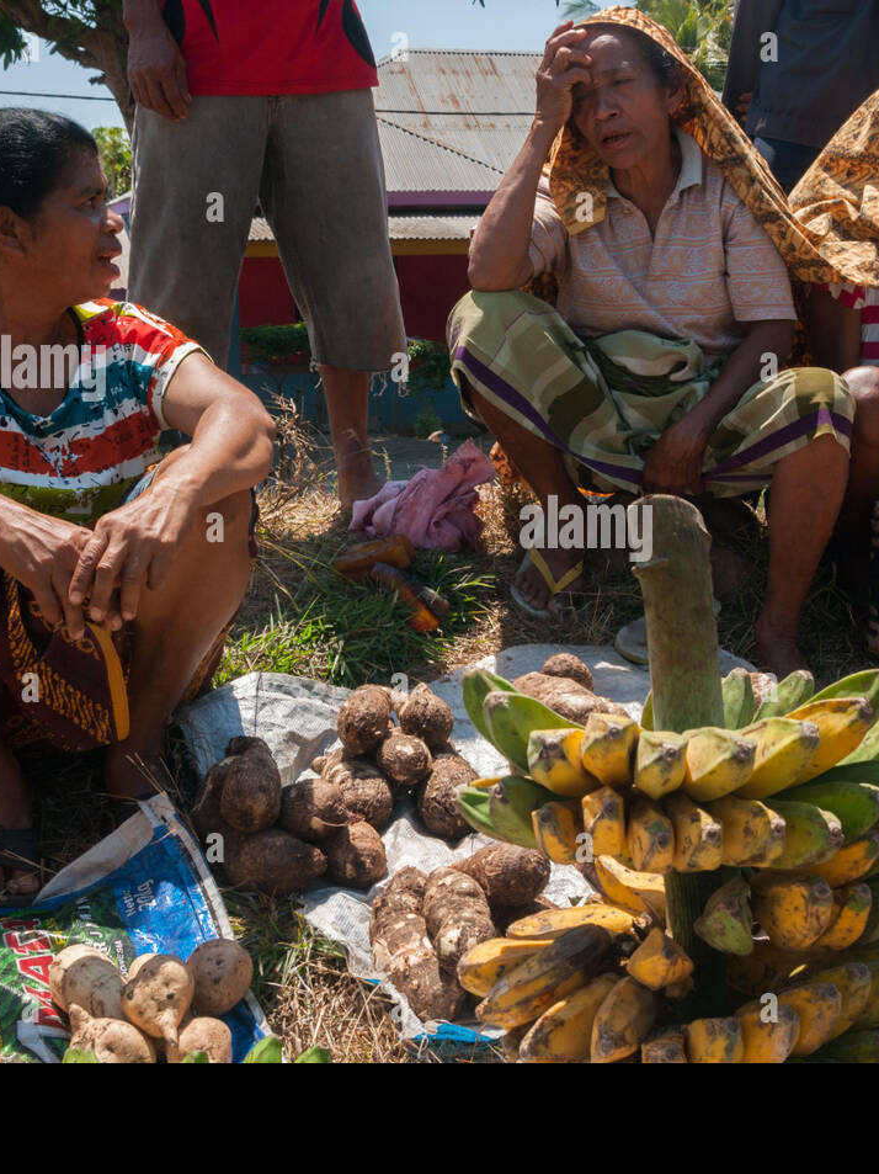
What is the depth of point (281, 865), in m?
2.490
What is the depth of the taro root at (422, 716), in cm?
296.1
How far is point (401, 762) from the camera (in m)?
2.840
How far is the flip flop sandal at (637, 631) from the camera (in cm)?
370.7
